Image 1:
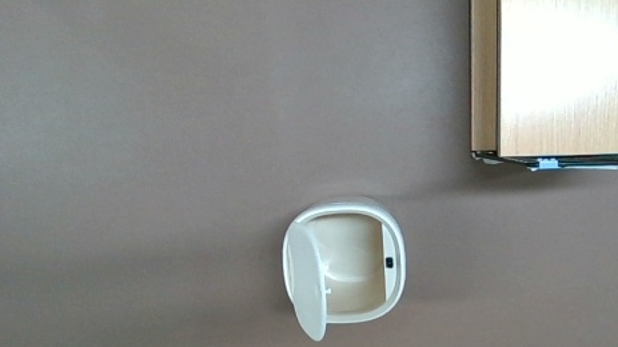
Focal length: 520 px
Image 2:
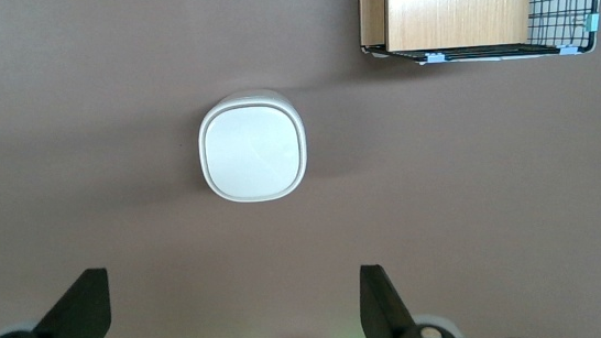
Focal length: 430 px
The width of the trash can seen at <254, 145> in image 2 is 135 millimetres.
